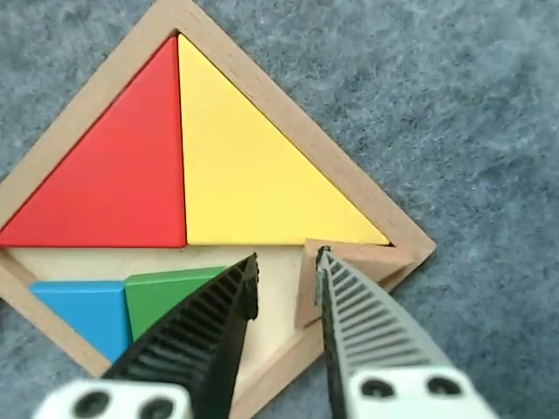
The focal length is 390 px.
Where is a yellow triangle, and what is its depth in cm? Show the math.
Pixel: (255, 192)
Endpoints: (186, 234), (284, 137)
Apparent span = √((284 − 186)² + (234 − 137)²) = 138 px
Physical span ≈ 4.5 cm
Distance from the camera = focal length × physical span ÷ apparent span = 390 × 4.5 ÷ 138 = 12.7 cm
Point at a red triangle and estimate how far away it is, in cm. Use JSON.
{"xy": [115, 192], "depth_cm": 13.0}
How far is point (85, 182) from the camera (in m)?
0.130
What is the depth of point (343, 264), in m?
0.113
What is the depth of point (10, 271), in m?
0.138
